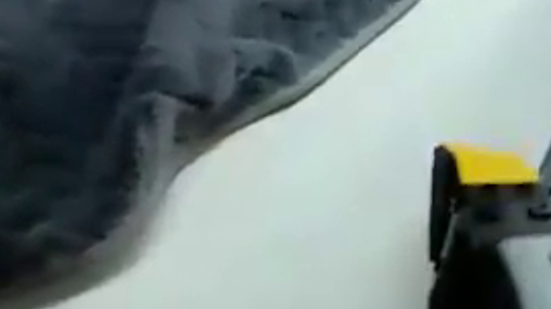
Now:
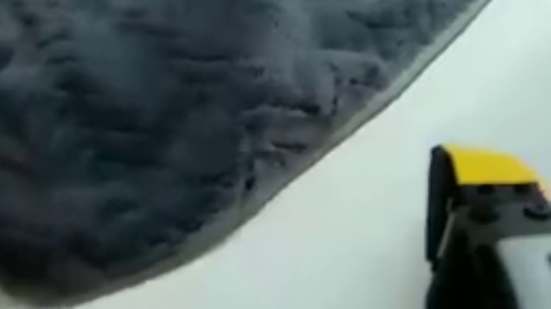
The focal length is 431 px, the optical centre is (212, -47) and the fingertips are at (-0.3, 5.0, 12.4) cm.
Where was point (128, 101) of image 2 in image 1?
[52, 100]
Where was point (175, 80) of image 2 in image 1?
[100, 78]
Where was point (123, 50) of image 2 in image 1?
[52, 47]
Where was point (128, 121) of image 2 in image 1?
[51, 121]
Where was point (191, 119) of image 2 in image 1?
[113, 118]
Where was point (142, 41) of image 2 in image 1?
[71, 38]
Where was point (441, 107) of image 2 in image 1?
[373, 103]
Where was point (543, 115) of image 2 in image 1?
[498, 108]
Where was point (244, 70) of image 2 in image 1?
[173, 64]
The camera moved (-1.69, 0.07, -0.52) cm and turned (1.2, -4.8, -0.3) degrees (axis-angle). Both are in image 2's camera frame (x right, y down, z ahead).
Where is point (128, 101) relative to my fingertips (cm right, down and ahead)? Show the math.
Match in image 1: (52, 100)
Lens distortion: too large to triangulate
Depth by eye ≈ 16.0 cm
Right of the camera ≈ -3.3 cm
Down from the camera ≈ 5.8 cm
Offset = (right, down, depth) − fingertips = (-3.3, 5.8, 16.0) − (-0.3, 5.0, 12.4) = (-3.0, 0.8, 3.6) cm
Between the fingers? no
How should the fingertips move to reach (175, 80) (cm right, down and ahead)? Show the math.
Match in image 1: (100, 78)
Lens distortion: too large to triangulate
Depth by eye ≈ 16.9 cm
Right of the camera ≈ -1.5 cm
Down from the camera ≈ 5.2 cm
Offset = (right, down, depth) − fingertips = (-1.5, 5.2, 16.9) − (-0.3, 5.0, 12.4) = (-1.2, 0.2, 4.5) cm
Between the fingers? no
